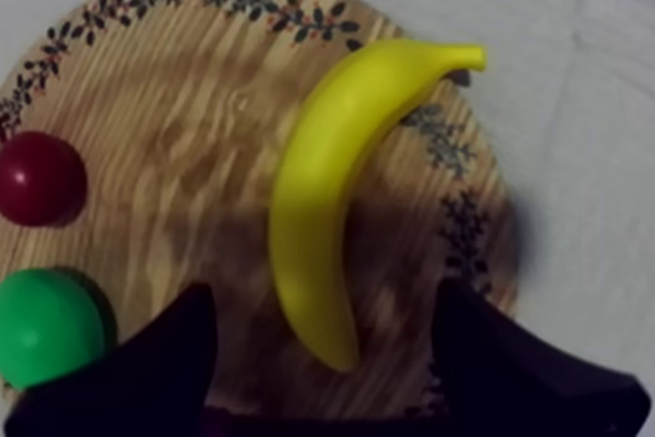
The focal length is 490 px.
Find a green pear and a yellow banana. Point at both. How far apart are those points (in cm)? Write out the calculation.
Green pear: at (43, 326), depth ≈ 19.7 cm
Yellow banana: at (336, 180), depth ≈ 20.1 cm
Gap across the image ≈ 15.4 cm
Depth gap = 20.1 − 19.7 = 0.4 cm
Distance = √(gap across the image² + depth gap²) = √(15.4² + 0.4²) = 15.4 cm
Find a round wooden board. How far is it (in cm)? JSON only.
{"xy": [187, 155], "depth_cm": 24.7}
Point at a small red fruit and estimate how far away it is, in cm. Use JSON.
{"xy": [36, 177], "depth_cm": 21.3}
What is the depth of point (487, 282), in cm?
21.5
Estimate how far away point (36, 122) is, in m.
0.251
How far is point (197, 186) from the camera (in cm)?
24.5
